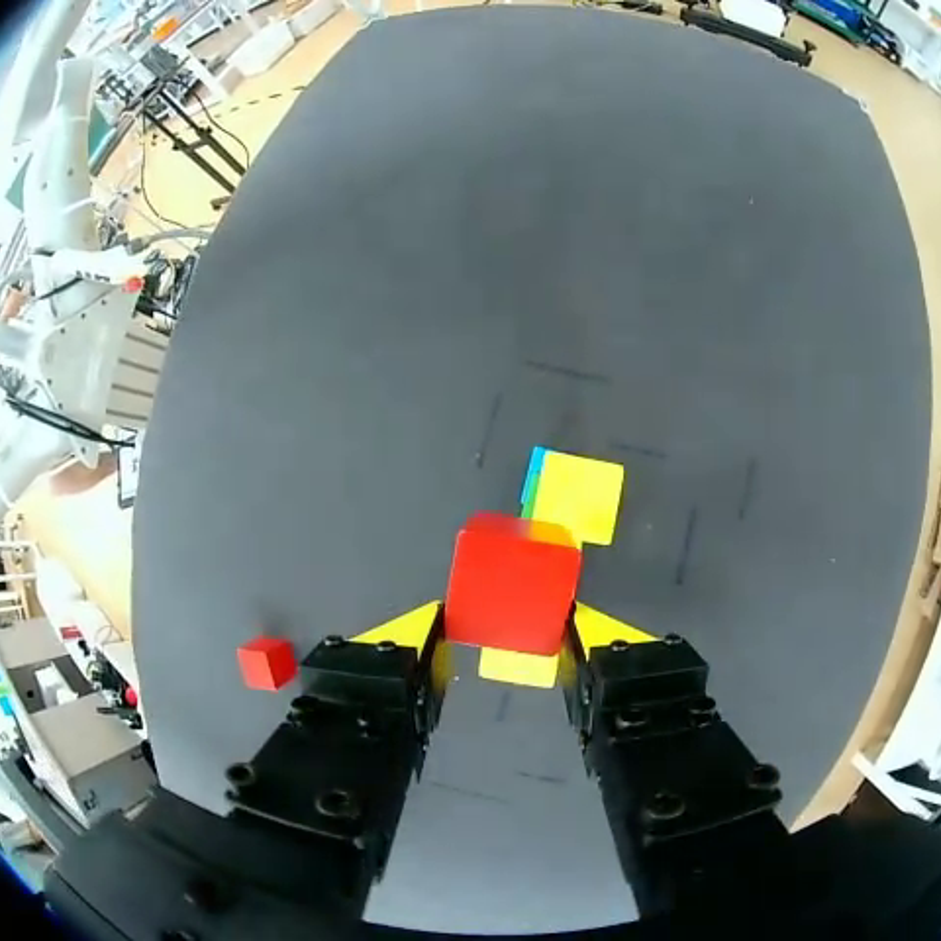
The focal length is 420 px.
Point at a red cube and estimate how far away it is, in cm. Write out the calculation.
Location: (516, 567)
Edges: (452, 574), (575, 594)
Size in pixels = sqrt((575 - 452)**2 + (594 - 574)**2) = 125 px
Physical size ~ 3.0 cm
Distance = focal length * physical size / size in pixels = 420 * 3.0 / 125 = 10.1 cm
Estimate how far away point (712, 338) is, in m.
0.233
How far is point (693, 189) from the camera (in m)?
0.241
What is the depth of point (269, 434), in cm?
26.2
